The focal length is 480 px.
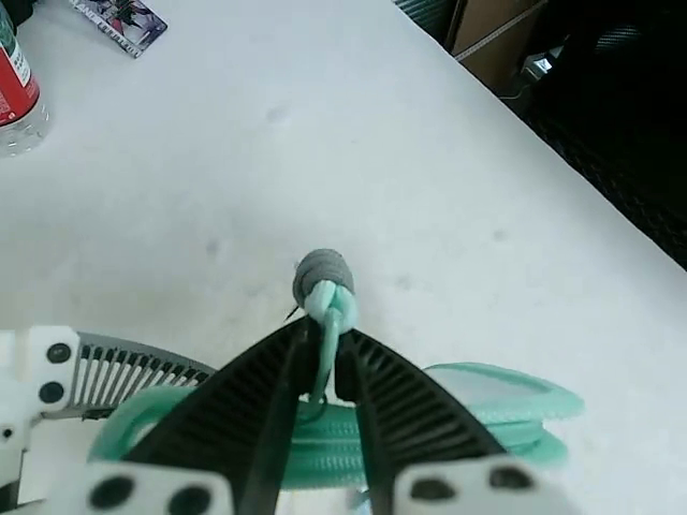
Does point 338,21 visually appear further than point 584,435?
Yes

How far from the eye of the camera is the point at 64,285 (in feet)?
1.013

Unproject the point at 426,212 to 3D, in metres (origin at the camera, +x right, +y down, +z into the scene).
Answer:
(0.057, -0.035, 0.380)

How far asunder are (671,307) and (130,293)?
1.335ft

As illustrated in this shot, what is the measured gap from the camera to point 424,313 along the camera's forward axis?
1.141 ft

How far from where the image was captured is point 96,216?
329 millimetres

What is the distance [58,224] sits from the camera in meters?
0.322

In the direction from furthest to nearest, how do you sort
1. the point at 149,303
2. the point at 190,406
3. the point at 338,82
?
the point at 338,82 > the point at 149,303 > the point at 190,406

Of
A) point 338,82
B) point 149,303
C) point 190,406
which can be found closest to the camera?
point 190,406

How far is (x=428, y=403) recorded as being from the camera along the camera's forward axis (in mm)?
102

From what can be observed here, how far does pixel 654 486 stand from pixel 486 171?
26.1 centimetres

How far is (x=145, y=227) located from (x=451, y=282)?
221mm

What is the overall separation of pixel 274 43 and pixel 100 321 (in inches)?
10.36

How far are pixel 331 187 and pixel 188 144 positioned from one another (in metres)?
0.111

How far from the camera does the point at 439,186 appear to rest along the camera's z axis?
0.392m

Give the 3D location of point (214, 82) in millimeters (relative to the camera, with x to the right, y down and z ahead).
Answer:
(-112, -140, 387)

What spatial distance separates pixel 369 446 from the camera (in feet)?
0.319

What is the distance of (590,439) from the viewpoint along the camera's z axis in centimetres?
33.9

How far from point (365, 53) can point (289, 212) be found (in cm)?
17.4

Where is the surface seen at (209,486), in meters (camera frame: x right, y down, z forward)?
(-0.022, 0.035, 0.074)

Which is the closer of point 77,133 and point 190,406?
point 190,406

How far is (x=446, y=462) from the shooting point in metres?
0.084

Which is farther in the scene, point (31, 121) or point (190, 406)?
point (31, 121)
